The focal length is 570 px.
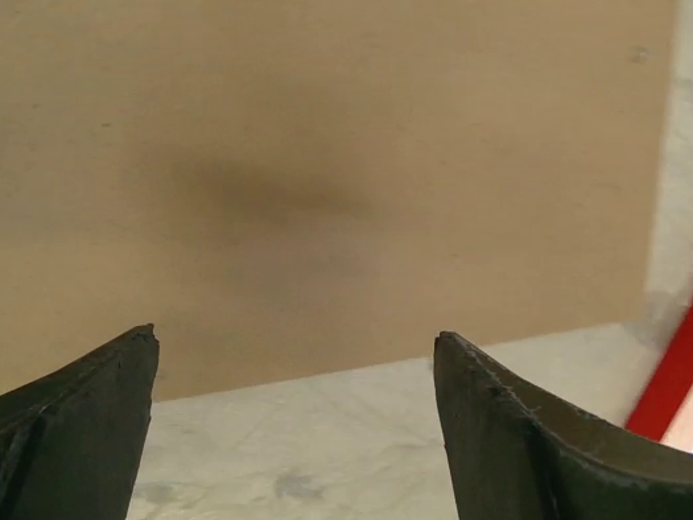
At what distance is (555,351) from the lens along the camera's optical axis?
231mm

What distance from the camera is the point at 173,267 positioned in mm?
187

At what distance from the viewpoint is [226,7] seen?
15.8 cm

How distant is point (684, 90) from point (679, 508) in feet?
0.613

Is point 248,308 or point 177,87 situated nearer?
point 177,87

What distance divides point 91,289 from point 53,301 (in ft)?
0.044

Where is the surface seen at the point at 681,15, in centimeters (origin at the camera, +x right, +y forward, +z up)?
(10.9, 18.5, 8.0)

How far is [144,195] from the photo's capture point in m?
0.175

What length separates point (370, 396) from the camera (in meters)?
0.225

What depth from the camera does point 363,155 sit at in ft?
0.598

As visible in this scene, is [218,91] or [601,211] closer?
[218,91]

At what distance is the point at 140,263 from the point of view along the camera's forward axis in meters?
0.184

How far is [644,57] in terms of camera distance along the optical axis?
0.187 metres

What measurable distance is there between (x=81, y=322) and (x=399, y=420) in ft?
0.418

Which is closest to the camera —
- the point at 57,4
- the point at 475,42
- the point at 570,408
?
the point at 570,408

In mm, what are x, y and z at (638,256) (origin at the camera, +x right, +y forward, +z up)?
(111, 218, 1)

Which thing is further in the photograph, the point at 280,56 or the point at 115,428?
the point at 280,56

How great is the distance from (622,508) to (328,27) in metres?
0.145

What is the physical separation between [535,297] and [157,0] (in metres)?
0.164

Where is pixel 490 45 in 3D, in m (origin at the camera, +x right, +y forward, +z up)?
(0.044, 0.175, 0.067)

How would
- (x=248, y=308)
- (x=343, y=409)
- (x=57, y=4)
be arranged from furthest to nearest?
(x=343, y=409)
(x=248, y=308)
(x=57, y=4)

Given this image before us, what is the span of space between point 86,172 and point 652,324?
22.0 centimetres

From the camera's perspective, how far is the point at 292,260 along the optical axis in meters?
0.193
